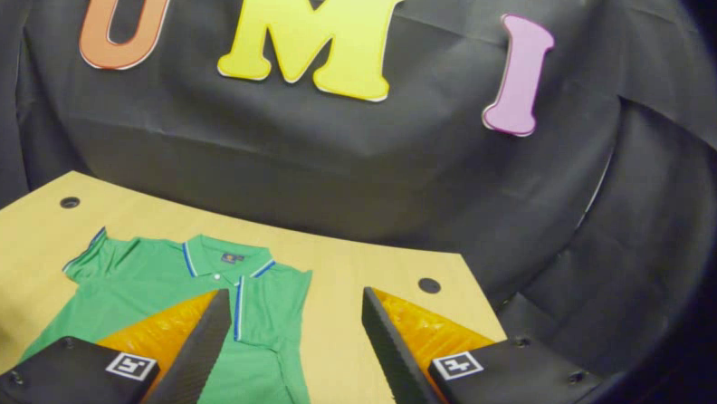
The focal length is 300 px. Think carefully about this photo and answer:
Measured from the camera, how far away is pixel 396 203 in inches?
26.27

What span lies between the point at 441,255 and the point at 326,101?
51.3cm

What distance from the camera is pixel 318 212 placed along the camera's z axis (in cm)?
66.6

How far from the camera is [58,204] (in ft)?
1.33

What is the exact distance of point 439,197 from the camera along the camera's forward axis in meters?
0.67

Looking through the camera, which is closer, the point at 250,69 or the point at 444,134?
the point at 250,69

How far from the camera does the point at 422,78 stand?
0.53 metres

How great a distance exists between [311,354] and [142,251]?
36.4 centimetres

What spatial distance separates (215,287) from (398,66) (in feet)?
1.89

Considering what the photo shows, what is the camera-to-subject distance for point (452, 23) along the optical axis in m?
0.48

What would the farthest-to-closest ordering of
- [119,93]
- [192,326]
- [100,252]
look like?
[119,93] > [100,252] > [192,326]

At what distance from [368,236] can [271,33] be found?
56.8 centimetres

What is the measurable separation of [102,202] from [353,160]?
60.9 centimetres

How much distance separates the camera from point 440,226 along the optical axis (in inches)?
28.02

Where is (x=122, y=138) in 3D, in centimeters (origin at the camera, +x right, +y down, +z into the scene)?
(-55.3, -16.0, 50.8)

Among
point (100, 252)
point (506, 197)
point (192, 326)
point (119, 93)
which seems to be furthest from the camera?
point (506, 197)

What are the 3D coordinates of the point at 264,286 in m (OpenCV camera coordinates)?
(-0.154, 0.171, 0.470)

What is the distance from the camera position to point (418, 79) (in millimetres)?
533

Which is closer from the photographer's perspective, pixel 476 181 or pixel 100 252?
pixel 100 252

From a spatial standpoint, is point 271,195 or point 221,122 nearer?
point 221,122

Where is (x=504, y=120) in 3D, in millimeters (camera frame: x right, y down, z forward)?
(339, -190, 574)

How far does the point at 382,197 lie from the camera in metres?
0.65

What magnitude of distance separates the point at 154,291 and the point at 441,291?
0.55 meters
